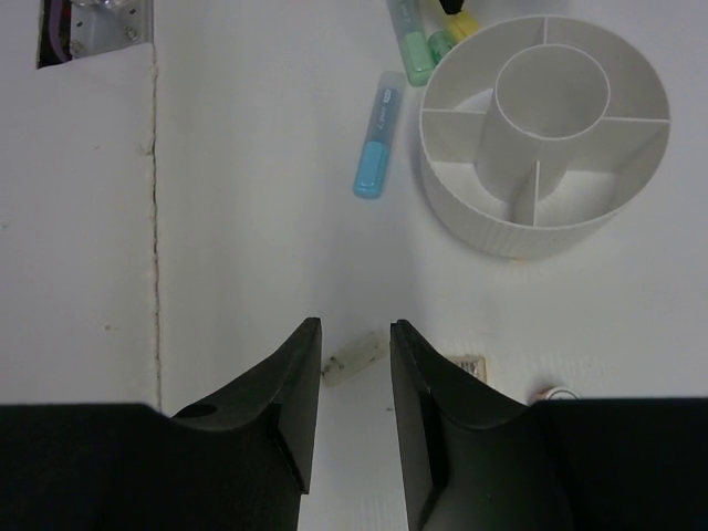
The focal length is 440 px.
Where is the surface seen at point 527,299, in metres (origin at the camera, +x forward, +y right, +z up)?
(0.330, 0.125, -0.022)

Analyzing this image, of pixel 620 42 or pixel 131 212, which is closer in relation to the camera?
pixel 620 42

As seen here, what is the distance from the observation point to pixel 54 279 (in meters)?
0.39

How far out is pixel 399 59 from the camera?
398 mm

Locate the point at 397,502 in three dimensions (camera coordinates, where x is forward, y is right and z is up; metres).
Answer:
(0.309, 0.025, -0.166)

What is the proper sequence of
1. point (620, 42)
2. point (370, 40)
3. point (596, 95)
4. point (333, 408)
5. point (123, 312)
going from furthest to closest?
1. point (370, 40)
2. point (123, 312)
3. point (333, 408)
4. point (620, 42)
5. point (596, 95)

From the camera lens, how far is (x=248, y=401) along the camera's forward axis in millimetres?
82

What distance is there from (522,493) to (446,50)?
15.92 inches

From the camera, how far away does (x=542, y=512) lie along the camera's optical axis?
41 millimetres

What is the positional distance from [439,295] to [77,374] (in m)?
0.31

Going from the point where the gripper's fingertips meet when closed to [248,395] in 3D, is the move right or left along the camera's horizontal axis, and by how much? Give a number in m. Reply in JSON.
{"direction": "left", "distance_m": 0.020}

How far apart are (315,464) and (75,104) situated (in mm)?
417

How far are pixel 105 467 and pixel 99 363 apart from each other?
39.4 cm

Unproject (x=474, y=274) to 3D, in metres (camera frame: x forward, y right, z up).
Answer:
(0.340, 0.087, -0.003)

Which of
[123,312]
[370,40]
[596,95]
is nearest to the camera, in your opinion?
[596,95]

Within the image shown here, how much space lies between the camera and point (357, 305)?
0.35 m

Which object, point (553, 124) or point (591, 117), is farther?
point (553, 124)

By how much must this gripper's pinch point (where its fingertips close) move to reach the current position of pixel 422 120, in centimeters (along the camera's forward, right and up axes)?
(12.4, 4.0, 11.6)

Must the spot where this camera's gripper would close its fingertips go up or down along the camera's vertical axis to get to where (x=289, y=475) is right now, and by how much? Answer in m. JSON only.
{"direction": "down", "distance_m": 0.022}

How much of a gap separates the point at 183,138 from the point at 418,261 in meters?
0.25

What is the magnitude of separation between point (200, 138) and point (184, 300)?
0.15m

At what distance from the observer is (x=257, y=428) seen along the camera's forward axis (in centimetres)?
6.6

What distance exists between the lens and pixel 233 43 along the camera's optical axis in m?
0.43

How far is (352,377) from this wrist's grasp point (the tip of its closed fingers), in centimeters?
19.5

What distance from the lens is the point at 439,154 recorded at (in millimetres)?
327

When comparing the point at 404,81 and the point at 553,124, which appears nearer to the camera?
the point at 553,124

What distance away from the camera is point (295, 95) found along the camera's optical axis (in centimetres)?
40.3
